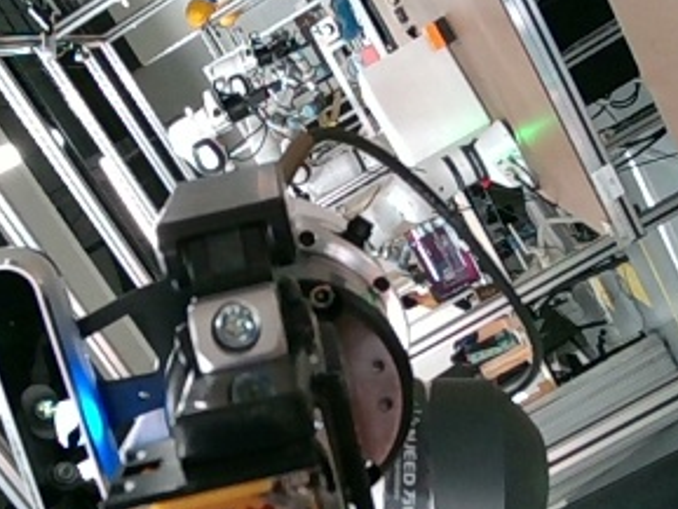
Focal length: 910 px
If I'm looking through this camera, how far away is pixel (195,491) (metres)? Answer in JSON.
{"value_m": 0.142}
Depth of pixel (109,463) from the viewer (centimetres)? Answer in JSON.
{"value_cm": 26.2}
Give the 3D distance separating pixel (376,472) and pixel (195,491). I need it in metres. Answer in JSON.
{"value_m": 0.136}
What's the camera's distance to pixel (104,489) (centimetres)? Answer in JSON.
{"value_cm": 25.2}
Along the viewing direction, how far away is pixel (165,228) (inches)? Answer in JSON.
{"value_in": 7.0}
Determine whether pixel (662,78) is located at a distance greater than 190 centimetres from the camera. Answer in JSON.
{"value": false}
